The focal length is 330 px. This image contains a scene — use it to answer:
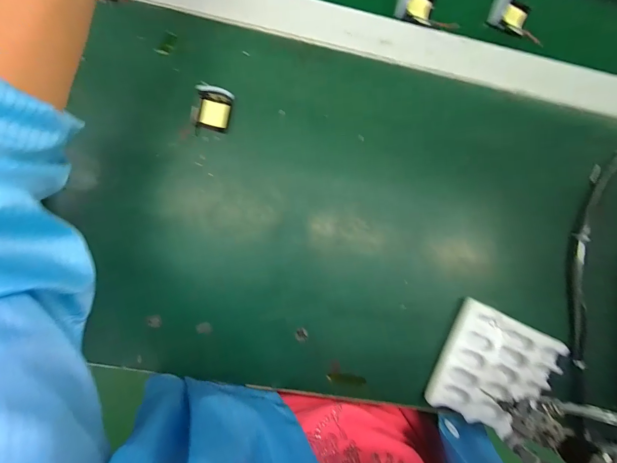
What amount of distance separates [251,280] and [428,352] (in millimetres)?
223

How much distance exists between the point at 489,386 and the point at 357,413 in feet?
0.522

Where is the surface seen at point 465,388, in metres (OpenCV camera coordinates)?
(0.181, 0.181, 0.385)

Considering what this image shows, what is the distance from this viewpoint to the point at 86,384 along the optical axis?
211mm

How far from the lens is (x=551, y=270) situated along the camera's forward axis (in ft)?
1.385

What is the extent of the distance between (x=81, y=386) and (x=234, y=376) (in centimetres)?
19.5

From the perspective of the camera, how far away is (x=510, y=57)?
1.380 ft

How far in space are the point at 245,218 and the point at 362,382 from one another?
0.761 feet

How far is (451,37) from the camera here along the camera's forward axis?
402 mm

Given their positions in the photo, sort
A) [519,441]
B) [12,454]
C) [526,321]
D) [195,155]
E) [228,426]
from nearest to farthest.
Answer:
[12,454]
[228,426]
[519,441]
[195,155]
[526,321]

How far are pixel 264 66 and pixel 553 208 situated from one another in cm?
39.2

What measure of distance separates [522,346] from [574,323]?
0.245 ft

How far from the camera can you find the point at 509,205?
44.0cm

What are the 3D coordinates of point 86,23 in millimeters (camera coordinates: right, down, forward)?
(-161, -151, 242)

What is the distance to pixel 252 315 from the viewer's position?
389mm

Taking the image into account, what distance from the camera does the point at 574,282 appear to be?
0.408 metres

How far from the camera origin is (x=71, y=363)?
0.665ft

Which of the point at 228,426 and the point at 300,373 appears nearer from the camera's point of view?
the point at 228,426

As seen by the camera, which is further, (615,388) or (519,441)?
(615,388)

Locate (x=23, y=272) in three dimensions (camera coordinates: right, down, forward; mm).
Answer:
(-173, 25, 203)

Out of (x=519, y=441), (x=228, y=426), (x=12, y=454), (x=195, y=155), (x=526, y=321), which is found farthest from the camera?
(x=526, y=321)

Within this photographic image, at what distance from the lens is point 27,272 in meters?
0.205

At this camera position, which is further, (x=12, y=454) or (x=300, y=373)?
(x=300, y=373)
